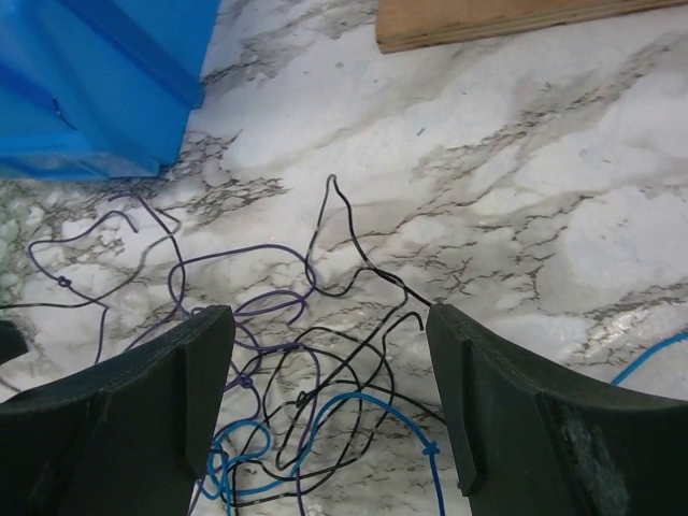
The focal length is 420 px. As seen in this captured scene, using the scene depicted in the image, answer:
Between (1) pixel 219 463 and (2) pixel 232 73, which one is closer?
(1) pixel 219 463

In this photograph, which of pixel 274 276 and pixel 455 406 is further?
pixel 274 276

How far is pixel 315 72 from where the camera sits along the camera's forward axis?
25.4 cm

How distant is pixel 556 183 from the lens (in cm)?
18.7

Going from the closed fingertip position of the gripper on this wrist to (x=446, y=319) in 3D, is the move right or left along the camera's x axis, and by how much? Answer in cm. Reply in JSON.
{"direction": "right", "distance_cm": 3.6}

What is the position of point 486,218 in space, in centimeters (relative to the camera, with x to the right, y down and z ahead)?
(6.5, -1.9, 19.5)

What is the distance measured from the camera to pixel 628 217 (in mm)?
173

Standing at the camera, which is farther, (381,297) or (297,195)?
(297,195)

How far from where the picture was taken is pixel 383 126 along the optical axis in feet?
0.74

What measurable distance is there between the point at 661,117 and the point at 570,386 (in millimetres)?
163

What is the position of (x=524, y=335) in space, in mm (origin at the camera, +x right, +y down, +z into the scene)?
(75, 32, 177)

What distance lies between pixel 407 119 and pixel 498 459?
0.587ft

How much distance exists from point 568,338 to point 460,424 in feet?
0.28

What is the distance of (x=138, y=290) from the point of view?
26.3 cm

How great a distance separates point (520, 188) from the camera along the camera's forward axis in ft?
0.63

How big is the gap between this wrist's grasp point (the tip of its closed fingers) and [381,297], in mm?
59

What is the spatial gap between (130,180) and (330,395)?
0.675ft

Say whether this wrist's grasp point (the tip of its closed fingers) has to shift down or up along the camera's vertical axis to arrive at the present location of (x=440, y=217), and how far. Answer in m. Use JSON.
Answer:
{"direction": "up", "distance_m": 0.040}

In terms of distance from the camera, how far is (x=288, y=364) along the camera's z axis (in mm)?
213

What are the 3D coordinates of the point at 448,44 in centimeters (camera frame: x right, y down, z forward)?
(5.5, -11.6, 22.4)

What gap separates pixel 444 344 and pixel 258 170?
0.545 ft

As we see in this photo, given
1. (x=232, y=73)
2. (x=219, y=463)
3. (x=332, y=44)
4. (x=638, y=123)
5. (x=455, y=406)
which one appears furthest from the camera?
(x=232, y=73)

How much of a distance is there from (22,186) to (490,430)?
394mm

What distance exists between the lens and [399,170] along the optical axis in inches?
8.55

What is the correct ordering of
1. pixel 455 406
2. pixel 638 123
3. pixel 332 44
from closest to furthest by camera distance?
pixel 455 406, pixel 638 123, pixel 332 44

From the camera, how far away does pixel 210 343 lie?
0.405ft

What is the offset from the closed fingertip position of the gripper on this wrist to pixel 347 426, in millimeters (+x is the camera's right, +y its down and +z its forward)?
(7, 57, 46)
